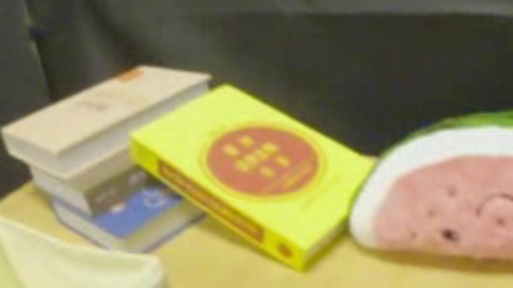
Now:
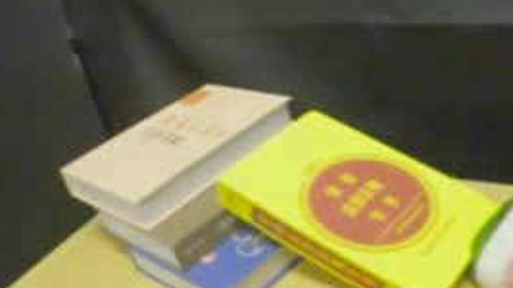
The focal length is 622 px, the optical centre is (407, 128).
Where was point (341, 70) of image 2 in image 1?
[262, 54]
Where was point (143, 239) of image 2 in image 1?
[61, 189]
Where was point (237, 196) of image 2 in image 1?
[146, 152]
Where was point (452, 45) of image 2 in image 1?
[359, 31]
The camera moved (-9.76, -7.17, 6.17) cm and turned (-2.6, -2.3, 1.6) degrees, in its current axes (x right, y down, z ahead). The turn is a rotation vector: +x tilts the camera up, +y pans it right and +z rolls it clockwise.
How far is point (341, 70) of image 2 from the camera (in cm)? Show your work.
Match in image 1: (262, 54)
Lens distortion: too large to triangulate
Estimated depth: about 89.2 cm
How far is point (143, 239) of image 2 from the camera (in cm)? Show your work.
Match in image 1: (61, 189)
Lens distortion: too large to triangulate
Estimated depth: about 60.5 cm
